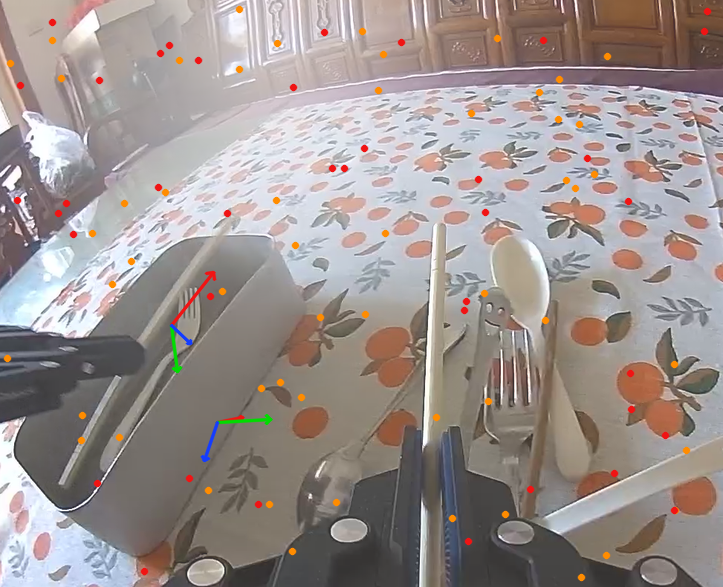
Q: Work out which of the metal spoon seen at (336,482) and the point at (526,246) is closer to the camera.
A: Pretty sure it's the metal spoon seen at (336,482).
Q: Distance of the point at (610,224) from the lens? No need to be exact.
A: About 29 centimetres from the camera.
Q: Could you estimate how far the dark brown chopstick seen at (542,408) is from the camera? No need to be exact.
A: Roughly 20 centimetres from the viewpoint.
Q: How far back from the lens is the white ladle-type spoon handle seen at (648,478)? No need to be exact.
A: Depth: 13 centimetres.
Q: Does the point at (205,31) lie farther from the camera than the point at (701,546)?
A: yep
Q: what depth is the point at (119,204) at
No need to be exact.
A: I'd estimate 74 centimetres.
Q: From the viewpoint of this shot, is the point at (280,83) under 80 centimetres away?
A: nope
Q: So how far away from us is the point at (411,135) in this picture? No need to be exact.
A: 52 centimetres or so.
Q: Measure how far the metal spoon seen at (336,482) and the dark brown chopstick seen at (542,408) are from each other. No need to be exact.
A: ~10 centimetres
